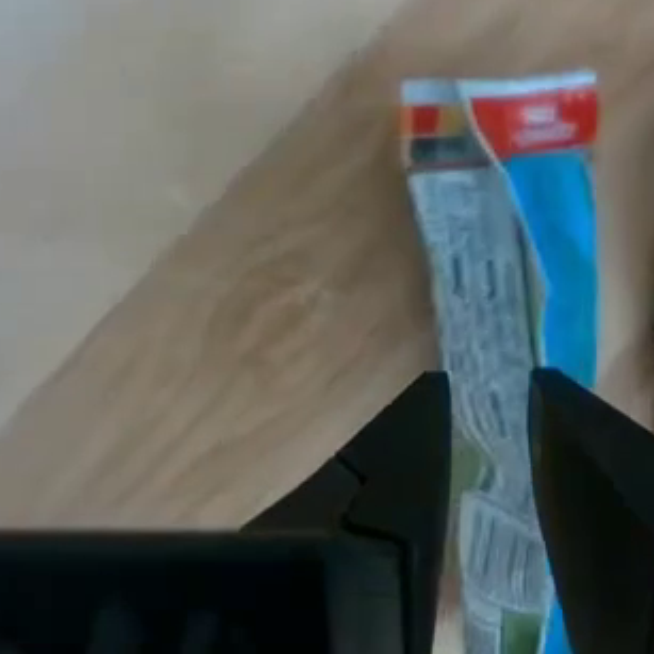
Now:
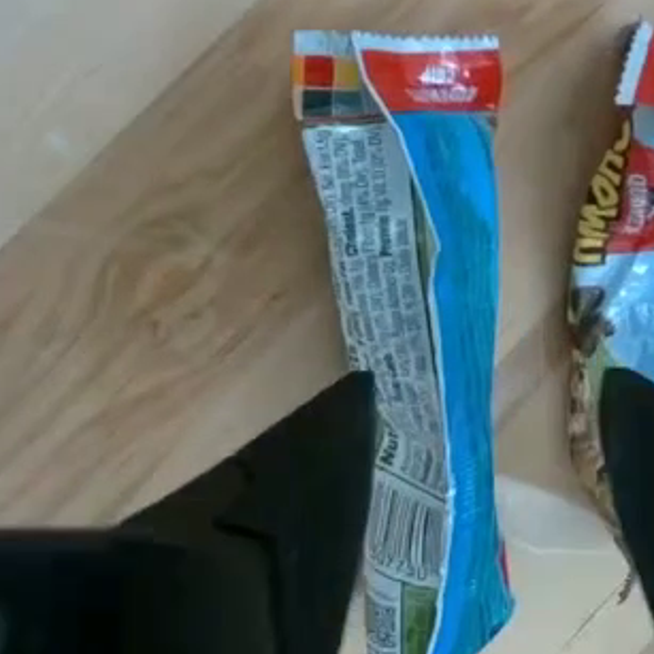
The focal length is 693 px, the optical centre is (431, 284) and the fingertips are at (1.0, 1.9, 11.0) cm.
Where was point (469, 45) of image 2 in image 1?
[569, 82]
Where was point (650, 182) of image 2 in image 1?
out of view
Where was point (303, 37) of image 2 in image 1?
[411, 87]
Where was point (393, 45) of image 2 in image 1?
[498, 90]
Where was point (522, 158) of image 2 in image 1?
[613, 185]
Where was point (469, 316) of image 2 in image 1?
[572, 353]
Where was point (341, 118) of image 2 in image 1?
[447, 163]
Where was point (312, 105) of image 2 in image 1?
[418, 152]
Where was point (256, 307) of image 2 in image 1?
[358, 342]
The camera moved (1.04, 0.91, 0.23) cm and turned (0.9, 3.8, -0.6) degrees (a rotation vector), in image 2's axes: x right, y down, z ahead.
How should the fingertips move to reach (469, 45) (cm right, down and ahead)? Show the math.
In image 1: (569, 82)
Lens distortion: small
Corrected for the turn = (569, 82) rotated by (-0.9, -3.8, 0.6) degrees = (523, 97)
Disparity in x = 523 − 469 = 54 px
Pixels from centre = 523 − 431 = 92 px
Depth = (focal length × move right − pixels from centre × move ahead) / disparity = (693 × 1.04 − 92 × 0.23) / 54 = (720.72 − 21.16) / 54 = 699.56 / 54 = 13.0 cm
Right of the camera = (x − centre x) × depth / focal length = (469 − 431) × 13.0 / 693 = 0.7 cm
Down from the camera = (y − centre y) × depth / focal length = (45 − 284) × 13.0 / 693 = -4.5 cm
From the fingertips = (right, down, depth) − fingertips = (0.7, -4.5, 13.0) − (1.0, 1.9, 11.0) = (-0.3, -6.4, 2.0) cm
If I closed now, would that point be between the fingertips? no
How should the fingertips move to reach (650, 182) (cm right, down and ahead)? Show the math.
In image 1: out of view, so can't triangulate
Depth by eye ≈ 14.2 cm
Right of the camera = (x − centre x) × depth / focal length = (650 − 431) × 14.2 / 693 = 4.5 cm
Down from the camera = (y − centre y) × depth / focal length = (182 − 284) × 14.2 / 693 = -2.1 cm
From the fingertips = (right, down, depth) − fingertips = (4.5, -2.1, 14.2) − (1.0, 1.9, 11.0) = (3.5, -4.0, 3.2) cm
If I closed now, would that point be between the fingertips? no
